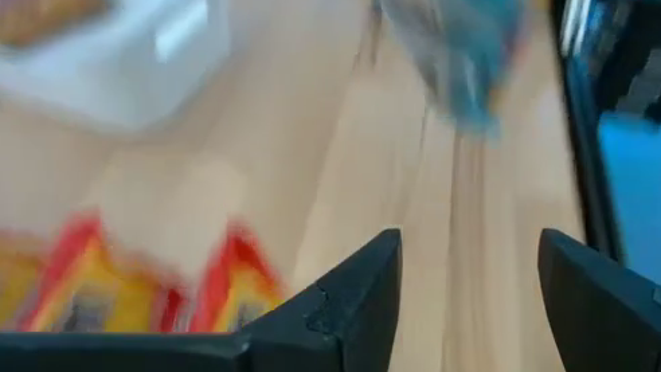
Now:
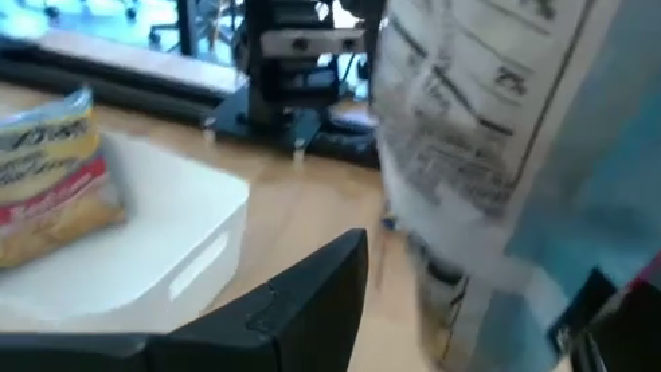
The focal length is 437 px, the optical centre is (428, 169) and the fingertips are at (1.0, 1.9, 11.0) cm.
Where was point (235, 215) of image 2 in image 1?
out of view
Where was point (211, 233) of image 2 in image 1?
out of view
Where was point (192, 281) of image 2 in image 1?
[179, 39]
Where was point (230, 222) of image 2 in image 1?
out of view
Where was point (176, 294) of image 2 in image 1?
[166, 54]
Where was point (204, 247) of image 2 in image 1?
[183, 4]
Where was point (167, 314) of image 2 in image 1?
[162, 79]
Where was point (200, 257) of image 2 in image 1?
[181, 12]
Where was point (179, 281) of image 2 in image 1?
[164, 35]
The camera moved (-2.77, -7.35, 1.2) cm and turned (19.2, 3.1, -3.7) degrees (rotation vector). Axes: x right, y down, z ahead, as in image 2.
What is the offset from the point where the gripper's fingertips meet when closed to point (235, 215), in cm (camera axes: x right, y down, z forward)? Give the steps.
Same point in image 1: out of view, so can't triangulate
Depth: about 32.2 cm
Right of the camera = (x - centre x) * depth / focal length = (235 - 428) * 32.2 / 437 = -14.2 cm
Down from the camera = (y - centre y) * depth / focal length = (215 - 169) * 32.2 / 437 = 3.4 cm
Offset = (right, down, depth) - fingertips = (-14.2, 3.4, 32.2) - (1.0, 1.9, 11.0) = (-15.2, 1.5, 21.2) cm
If I closed now, would that point be between the fingertips? no
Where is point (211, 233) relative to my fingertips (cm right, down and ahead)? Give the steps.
Same point in image 1: out of view, so can't triangulate
Depth: about 29.5 cm
Right of the camera: about -14.8 cm
Down from the camera: about 4.3 cm
Offset = (right, down, depth) - fingertips = (-14.8, 4.3, 29.5) - (1.0, 1.9, 11.0) = (-15.8, 2.4, 18.5) cm
If I closed now, would that point be between the fingertips? no
